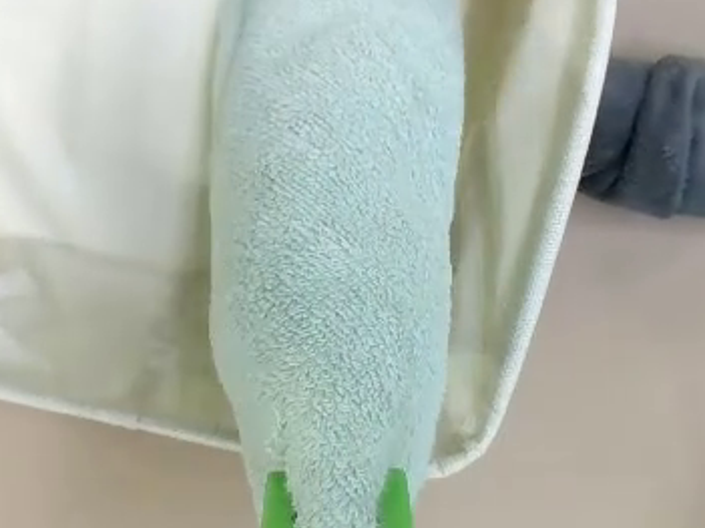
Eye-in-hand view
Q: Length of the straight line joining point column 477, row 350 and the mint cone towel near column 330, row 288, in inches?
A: around 5.4 inches
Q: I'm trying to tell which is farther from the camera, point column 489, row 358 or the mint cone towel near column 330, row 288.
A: point column 489, row 358
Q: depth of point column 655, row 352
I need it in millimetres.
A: around 424 millimetres
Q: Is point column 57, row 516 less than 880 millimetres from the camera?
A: yep
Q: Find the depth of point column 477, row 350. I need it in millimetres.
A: around 279 millimetres
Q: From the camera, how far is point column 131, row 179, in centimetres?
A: around 35.5 centimetres
